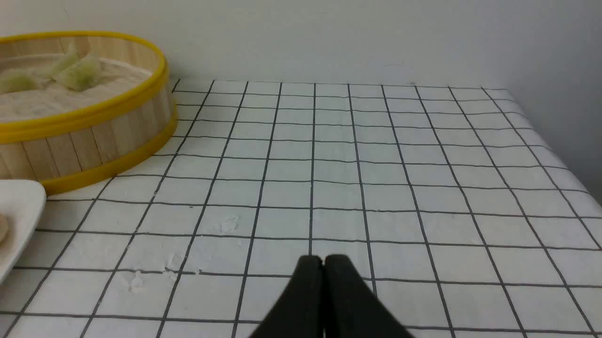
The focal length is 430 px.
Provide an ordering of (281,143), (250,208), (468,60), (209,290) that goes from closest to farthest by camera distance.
(209,290) < (250,208) < (281,143) < (468,60)

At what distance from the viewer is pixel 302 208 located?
1.267 ft

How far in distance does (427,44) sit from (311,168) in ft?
0.90

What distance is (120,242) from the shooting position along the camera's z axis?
34.7cm

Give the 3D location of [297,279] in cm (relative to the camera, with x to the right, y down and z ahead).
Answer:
(-0.3, 2.4, 10.0)

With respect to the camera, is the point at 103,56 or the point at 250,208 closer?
the point at 250,208

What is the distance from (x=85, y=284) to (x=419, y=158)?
332 millimetres

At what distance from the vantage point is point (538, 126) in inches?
25.66

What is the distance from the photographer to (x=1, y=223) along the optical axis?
332mm

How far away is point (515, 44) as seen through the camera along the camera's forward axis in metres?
0.58

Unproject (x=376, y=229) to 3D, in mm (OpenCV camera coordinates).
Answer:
(56, 45, 363)

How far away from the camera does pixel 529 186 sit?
16.55 inches

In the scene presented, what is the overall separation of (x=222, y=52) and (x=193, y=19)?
55 mm

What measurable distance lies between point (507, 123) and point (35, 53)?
59.9cm

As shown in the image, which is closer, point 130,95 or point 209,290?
point 209,290

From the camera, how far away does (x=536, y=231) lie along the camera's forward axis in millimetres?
365

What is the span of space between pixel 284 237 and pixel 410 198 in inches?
5.07

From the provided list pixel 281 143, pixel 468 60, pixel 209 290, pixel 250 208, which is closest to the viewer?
pixel 209 290

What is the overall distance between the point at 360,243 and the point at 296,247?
53 mm

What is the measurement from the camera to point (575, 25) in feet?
1.84

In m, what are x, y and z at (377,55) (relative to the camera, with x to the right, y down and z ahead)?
(0.094, -0.170, 0.595)

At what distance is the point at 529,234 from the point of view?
14.24 inches
